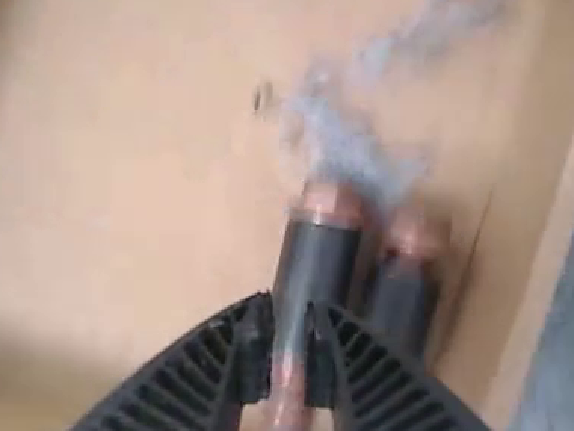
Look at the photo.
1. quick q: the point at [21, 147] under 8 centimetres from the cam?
No.
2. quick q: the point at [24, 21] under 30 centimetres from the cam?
Yes.
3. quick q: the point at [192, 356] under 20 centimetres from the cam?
Yes.
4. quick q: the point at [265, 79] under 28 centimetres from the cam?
Yes.
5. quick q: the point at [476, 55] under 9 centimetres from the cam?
No.
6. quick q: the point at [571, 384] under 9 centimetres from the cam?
No.
